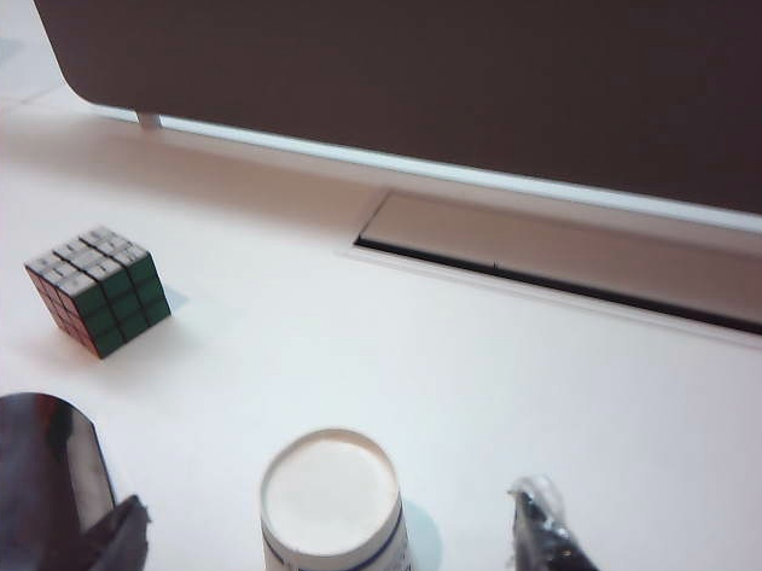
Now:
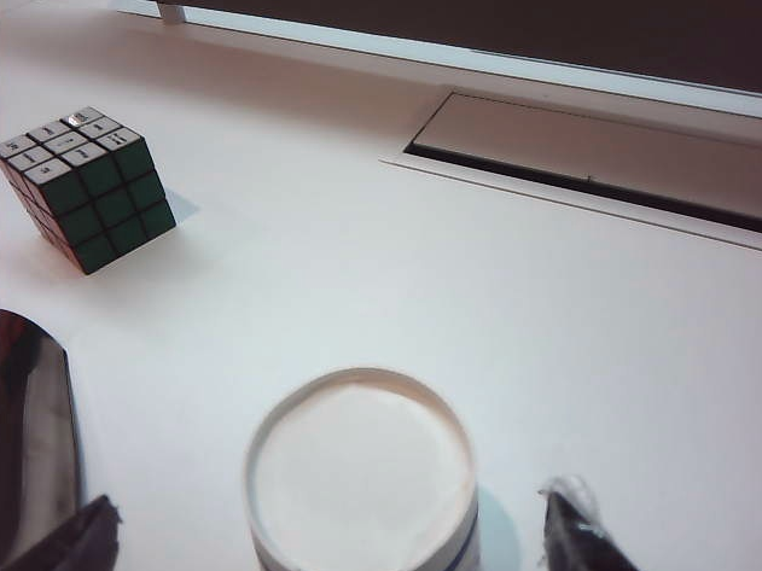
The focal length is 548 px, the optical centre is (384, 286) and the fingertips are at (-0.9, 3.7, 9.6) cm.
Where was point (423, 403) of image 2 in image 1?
[366, 448]
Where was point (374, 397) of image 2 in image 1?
[337, 446]
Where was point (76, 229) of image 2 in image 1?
[96, 325]
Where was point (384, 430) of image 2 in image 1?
[343, 466]
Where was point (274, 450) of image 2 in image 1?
[277, 482]
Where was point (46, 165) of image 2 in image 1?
[74, 279]
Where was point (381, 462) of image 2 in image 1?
[341, 485]
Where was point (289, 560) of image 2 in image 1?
[291, 544]
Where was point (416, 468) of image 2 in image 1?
[362, 488]
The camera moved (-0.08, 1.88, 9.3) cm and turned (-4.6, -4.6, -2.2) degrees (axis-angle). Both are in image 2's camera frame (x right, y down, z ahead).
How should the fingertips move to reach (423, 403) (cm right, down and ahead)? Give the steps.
In image 1: (366, 448)
Lens distortion: small
With the camera's turn undone = (366, 448) rotated by (4.6, 4.6, 2.2) degrees = (405, 401)
Parallax in x = 405 - 423 = -18 px
Pixels from centre = 405 - 384 = 21 px
Depth = (focal length * move right - pixels from centre * move ahead) / parallax = (548 * (-0.08) - 21 * 9.3) / (-18) = (-43.84 - 195.3) / (-18) = -239.14 / (-18) = 13.3 cm
Right of the camera = (x - centre x) * depth / focal length = (423 - 384) * 13.3 / 548 = 0.9 cm
Down from the camera = (y - centre y) * depth / focal length = (403 - 286) * 13.3 / 548 = 2.8 cm
Offset = (right, down, depth) - fingertips = (0.9, 2.8, 13.3) - (-0.9, 3.7, 9.6) = (1.8, -0.9, 3.7) cm
Is that point where the fingertips would close? no
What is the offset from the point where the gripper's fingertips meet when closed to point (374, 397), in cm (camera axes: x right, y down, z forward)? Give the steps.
In image 1: (337, 446)
Lens distortion: small
With the camera's turn undone = (337, 446) rotated by (4.6, 4.6, 2.2) degrees = (376, 398)
Parallax in x = 376 - 374 = 2 px, too small to triangulate
Estimated depth ~ 13.9 cm
Right of the camera = (x - centre x) * depth / focal length = (374 - 384) * 13.9 / 548 = -0.3 cm
Down from the camera = (y - centre y) * depth / focal length = (397 - 286) * 13.9 / 548 = 2.8 cm
Offset = (right, down, depth) - fingertips = (-0.3, 2.8, 13.9) - (-0.9, 3.7, 9.6) = (0.6, -0.9, 4.3) cm
Is that point where the fingertips would close? no
